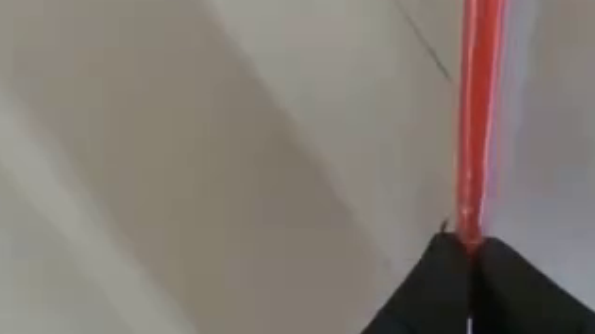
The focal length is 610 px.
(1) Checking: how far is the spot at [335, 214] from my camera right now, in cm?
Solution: 13.1 cm
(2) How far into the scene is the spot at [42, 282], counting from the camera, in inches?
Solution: 5.9 in
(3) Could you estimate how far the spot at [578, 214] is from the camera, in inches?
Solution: 4.7 in
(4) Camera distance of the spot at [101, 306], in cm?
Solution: 14.8 cm
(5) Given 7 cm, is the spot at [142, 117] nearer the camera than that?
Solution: nope
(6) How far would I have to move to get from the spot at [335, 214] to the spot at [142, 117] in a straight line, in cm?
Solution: 4.6 cm
